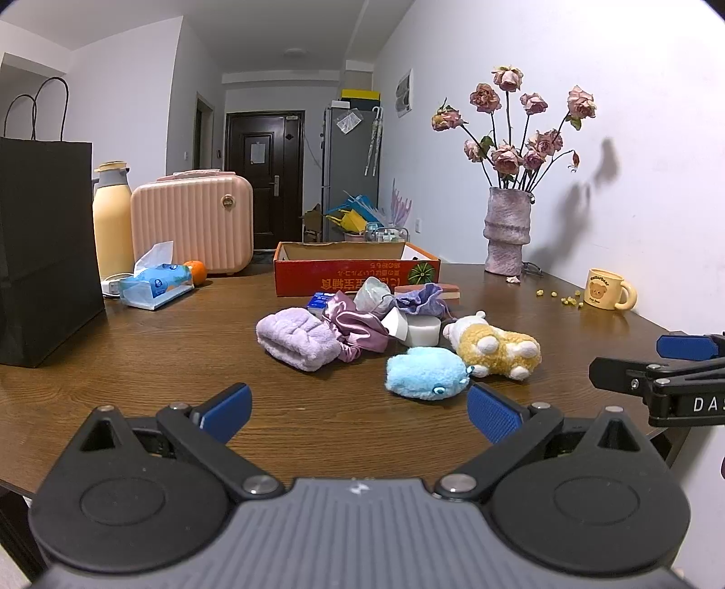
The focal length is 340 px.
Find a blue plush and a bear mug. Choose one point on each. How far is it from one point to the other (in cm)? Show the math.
Blue plush: pixel (426, 373), depth: about 32.4 cm
Bear mug: pixel (607, 290), depth: about 61.7 cm
Gap in the image plane: about 50.1 cm
Depth gap = 61.7 - 32.4 = 29.3 cm
Straight-line distance = sqrt(gap in the image plane^2 + depth gap^2) = sqrt(50.1^2 + 29.3^2) = 58.0 cm
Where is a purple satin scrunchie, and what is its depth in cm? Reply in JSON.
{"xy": [358, 331], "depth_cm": 41.3}
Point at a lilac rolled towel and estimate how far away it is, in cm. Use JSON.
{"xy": [297, 338], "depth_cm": 36.7}
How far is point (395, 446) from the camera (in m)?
0.269
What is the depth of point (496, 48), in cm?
104.3
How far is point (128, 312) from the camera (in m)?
0.518
